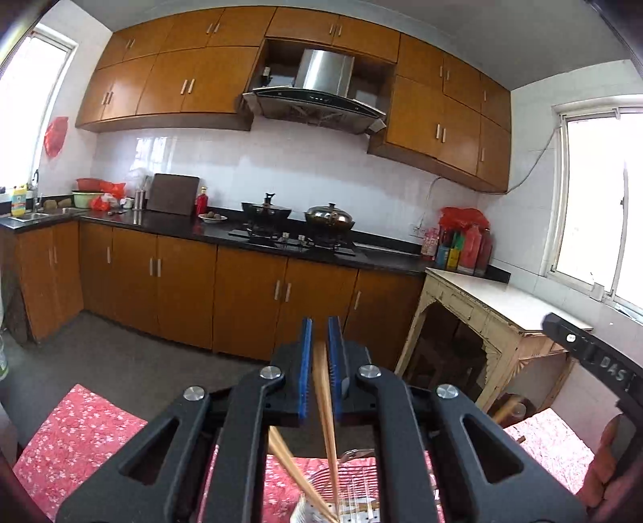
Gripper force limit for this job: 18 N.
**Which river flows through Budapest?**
The Danube

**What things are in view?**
Cabinets, range hood, stove, two pots, windows, table, bottles, wooden sticks, gripper

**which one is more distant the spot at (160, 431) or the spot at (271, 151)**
The spot at (271, 151) is farther.

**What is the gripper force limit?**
18 N

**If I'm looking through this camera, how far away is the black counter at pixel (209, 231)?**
The camera is 4.2 feet from the black counter at pixel (209, 231).

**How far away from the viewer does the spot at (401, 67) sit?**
Its depth is about 3.9 feet.

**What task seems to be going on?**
The gripper seems to be handling wooden sticks, perhaps chopsticks, over a wire basket.

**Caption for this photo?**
Gripper at work in a home kitchen

